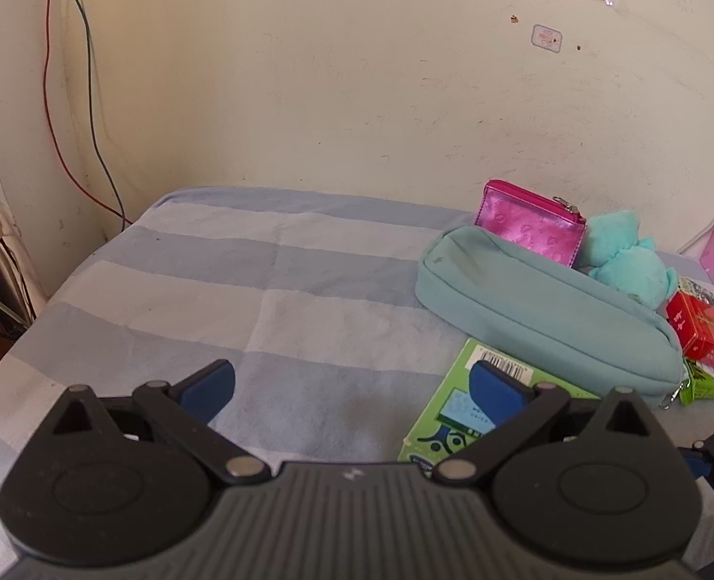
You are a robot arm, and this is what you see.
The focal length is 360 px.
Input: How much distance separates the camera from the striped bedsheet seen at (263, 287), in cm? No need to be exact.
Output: Somewhere near 27 cm.
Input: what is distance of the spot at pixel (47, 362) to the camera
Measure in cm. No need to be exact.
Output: Depth: 19 cm.
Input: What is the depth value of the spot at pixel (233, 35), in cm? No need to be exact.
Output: I'd say 25 cm.
